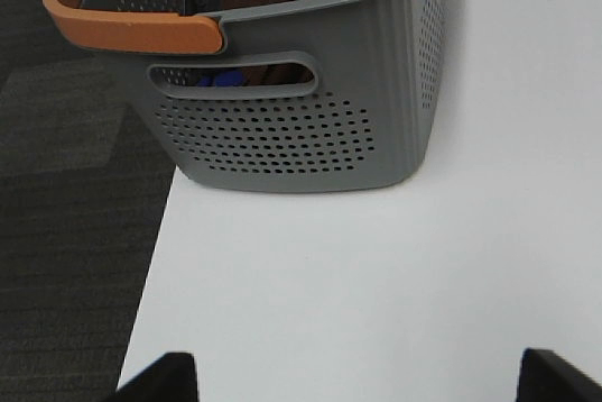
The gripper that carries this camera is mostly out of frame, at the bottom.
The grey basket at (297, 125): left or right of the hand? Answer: Left, I think.
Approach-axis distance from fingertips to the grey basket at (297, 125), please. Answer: The grey basket at (297, 125) is 329 mm ahead.
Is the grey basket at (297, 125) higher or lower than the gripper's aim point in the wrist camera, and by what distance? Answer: Approximately 7 mm up.
